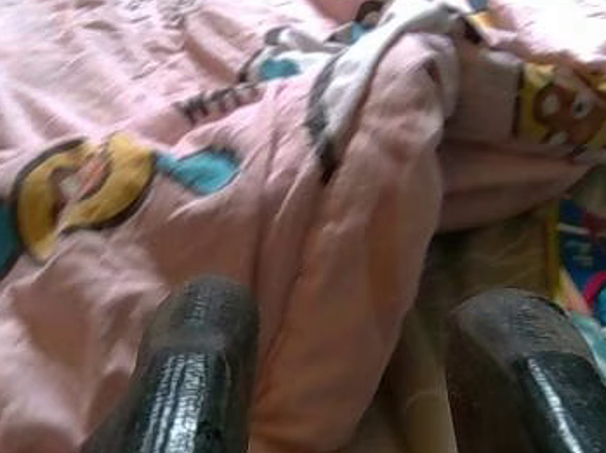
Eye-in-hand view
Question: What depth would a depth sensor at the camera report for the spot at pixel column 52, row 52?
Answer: approximately 550 mm

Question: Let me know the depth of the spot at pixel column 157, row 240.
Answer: approximately 284 mm

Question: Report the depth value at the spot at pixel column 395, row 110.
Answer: approximately 284 mm

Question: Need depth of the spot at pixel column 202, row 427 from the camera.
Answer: approximately 63 mm

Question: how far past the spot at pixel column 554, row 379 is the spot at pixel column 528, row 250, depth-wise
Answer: approximately 326 mm

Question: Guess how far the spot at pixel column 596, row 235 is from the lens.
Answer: approximately 406 mm

